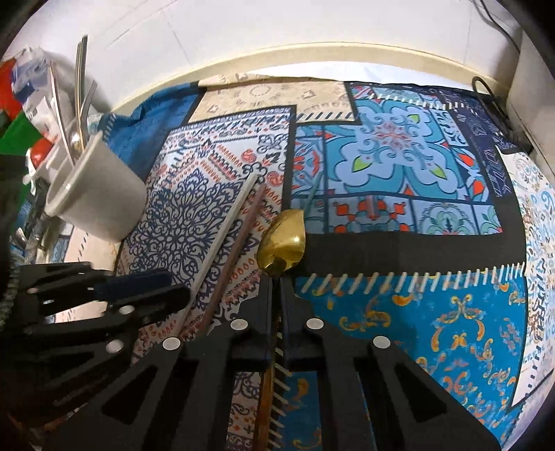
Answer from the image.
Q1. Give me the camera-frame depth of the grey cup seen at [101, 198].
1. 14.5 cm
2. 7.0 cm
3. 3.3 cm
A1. 1. 14.5 cm

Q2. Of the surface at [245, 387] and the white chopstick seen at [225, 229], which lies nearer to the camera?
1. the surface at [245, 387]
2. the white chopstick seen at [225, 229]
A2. 1. the surface at [245, 387]

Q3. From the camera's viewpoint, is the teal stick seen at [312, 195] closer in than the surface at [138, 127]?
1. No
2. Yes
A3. 2. Yes

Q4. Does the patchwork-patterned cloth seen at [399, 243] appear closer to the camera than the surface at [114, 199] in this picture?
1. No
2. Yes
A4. 2. Yes

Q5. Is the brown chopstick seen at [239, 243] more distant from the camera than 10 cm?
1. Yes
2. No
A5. 1. Yes

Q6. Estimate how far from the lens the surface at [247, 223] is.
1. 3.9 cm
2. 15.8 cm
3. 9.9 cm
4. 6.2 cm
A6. 2. 15.8 cm

